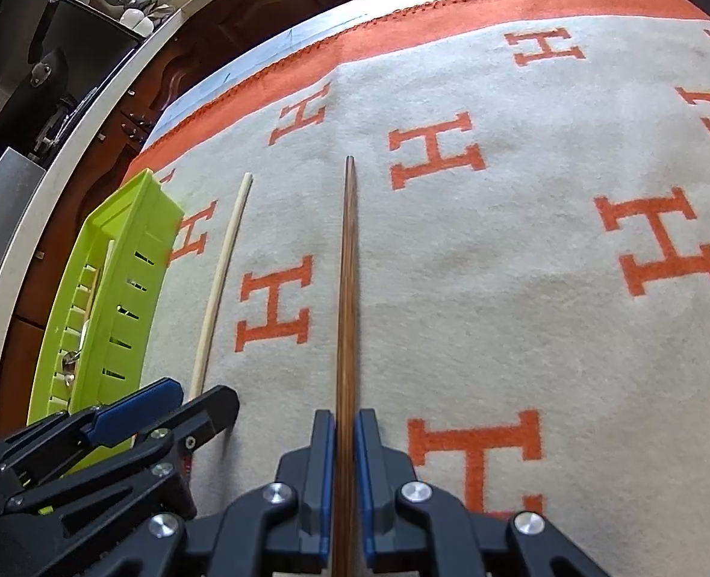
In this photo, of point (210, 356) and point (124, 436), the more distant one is point (210, 356).
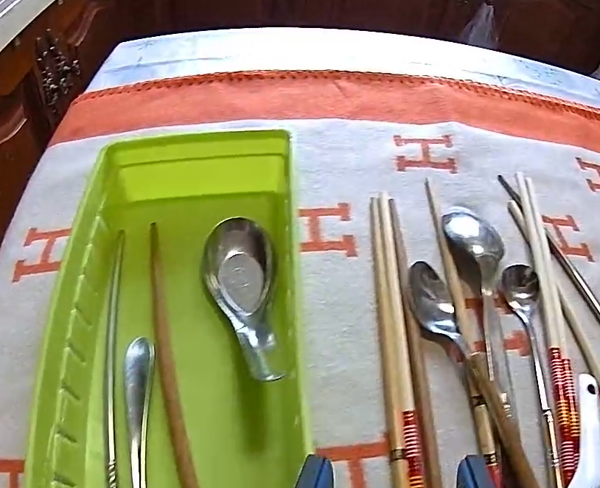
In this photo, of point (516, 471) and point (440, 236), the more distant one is point (440, 236).
